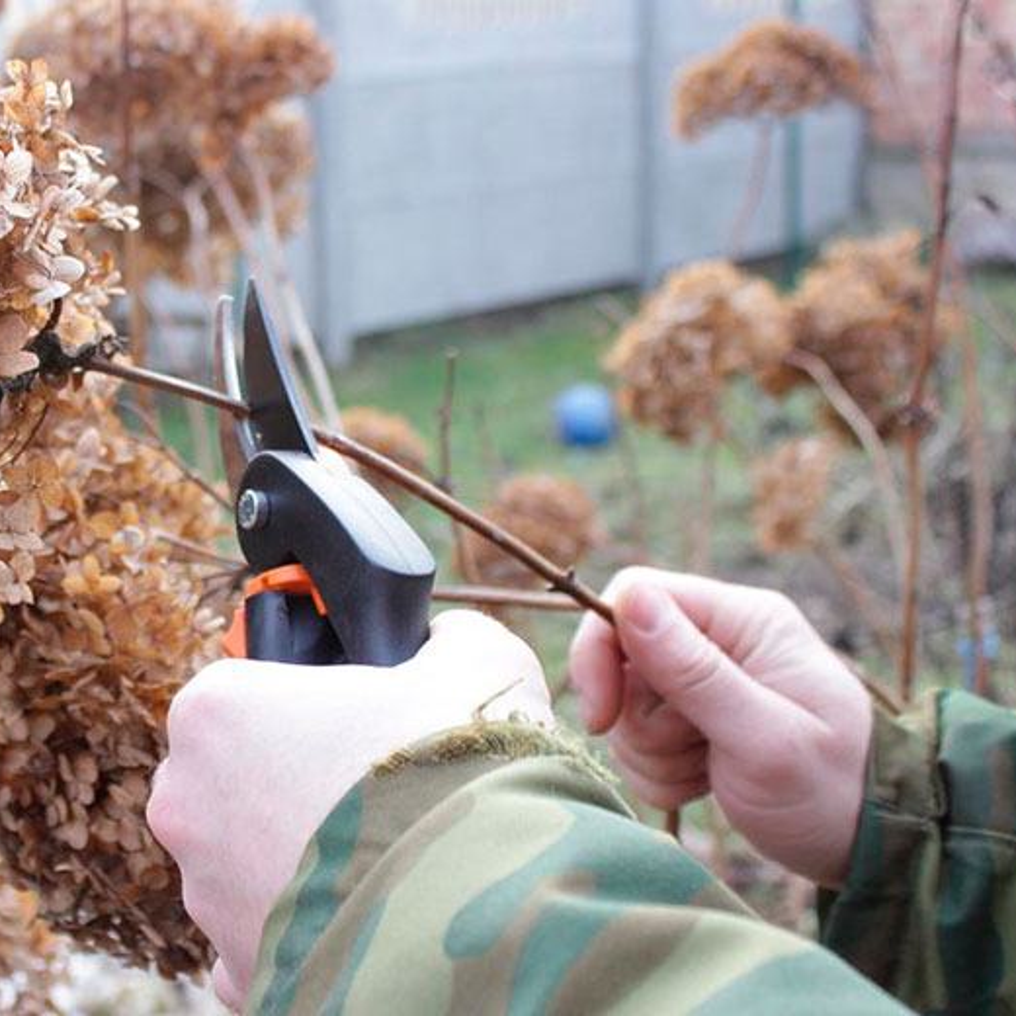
Q: How far does the camera sit from the pruning shear (cm)? Just the number.
A: 67.1
